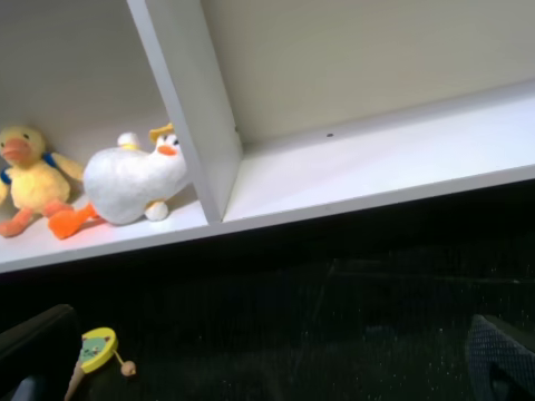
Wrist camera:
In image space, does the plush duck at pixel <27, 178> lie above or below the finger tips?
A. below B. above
B
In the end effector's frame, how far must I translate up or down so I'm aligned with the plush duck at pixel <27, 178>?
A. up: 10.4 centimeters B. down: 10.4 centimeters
B
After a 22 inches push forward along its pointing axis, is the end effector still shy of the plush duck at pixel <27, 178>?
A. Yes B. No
B
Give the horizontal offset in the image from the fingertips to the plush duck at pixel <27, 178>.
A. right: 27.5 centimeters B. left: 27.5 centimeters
B
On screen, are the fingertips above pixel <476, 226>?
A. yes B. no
B
